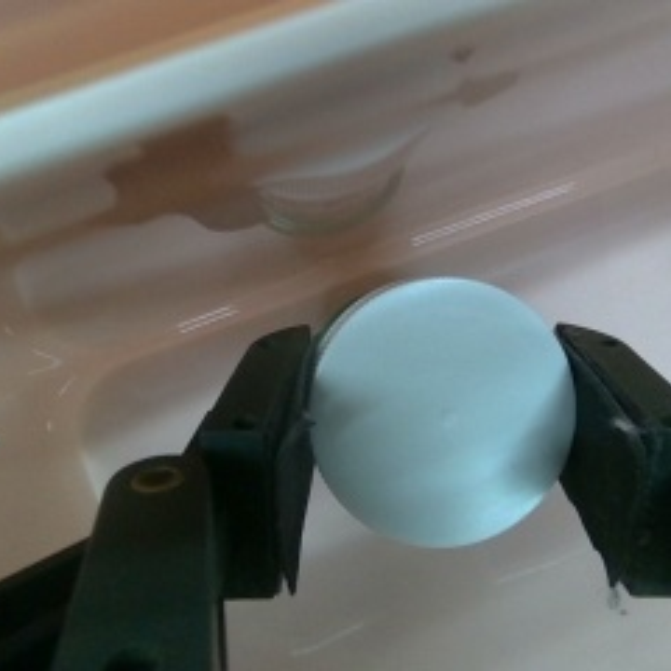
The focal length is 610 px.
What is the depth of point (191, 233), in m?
0.149
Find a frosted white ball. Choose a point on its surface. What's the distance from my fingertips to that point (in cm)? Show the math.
Where the fingertips would meet: at (426, 376), depth ≈ 11.4 cm
Frosted white ball: at (443, 403), depth ≈ 8.8 cm
Ahead = object depth - fingertip depth = 8.8 - 11.4 = -2.6 cm
Right of the fingertips ≈ 0.0 cm
Down from the fingertips ≈ 0.2 cm
Distance = √(ahead² + right² + down²) = √((-2.6)² + 0.0² + 0.2²) = 2.6 cm
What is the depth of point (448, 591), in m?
0.161
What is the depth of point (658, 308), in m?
0.160
